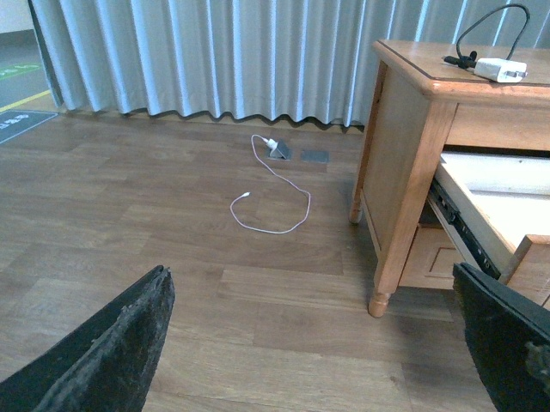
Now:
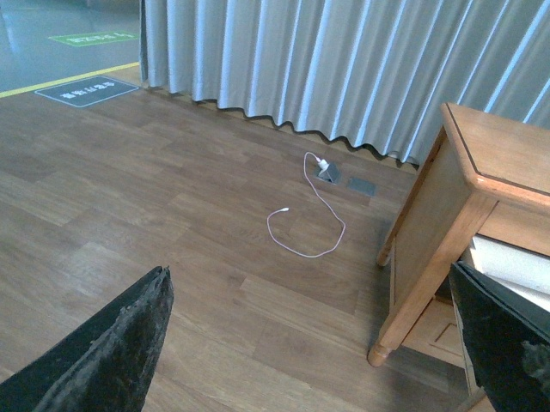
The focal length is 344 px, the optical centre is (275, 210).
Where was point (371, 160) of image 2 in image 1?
[317, 131]
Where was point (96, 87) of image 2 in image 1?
[8, 123]
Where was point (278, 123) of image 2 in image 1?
[216, 115]
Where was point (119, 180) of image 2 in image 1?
[59, 209]
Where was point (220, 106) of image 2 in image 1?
[151, 112]
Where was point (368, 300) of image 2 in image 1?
[352, 258]
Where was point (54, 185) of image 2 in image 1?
out of view
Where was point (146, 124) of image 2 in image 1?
[76, 147]
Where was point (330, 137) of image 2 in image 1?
[271, 117]
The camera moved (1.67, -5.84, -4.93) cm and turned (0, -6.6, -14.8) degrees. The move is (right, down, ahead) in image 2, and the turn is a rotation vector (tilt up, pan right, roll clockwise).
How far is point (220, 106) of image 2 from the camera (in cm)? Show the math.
Same point in image 1: (151, 112)
Lens distortion: small
Without the rotation = (151, 112) rotated by (0, 6.6, 14.8) degrees = (222, 92)
Parallax in y = 92 − 106 = -14 px
Pixels from centre = 92 − 210 = -118 px
Depth = (focal length × move down − pixels from centre × move ahead) ÷ parallax = (344 × (-5.84) − (-118) × (-4.93)) ÷ (-14) = (-2008.96 − 581.74) ÷ (-14) = -2590.7 ÷ (-14) = 185.0 cm
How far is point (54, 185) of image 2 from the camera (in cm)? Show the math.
Same point in image 1: out of view, so can't triangulate
Depth ≈ 112.1 cm
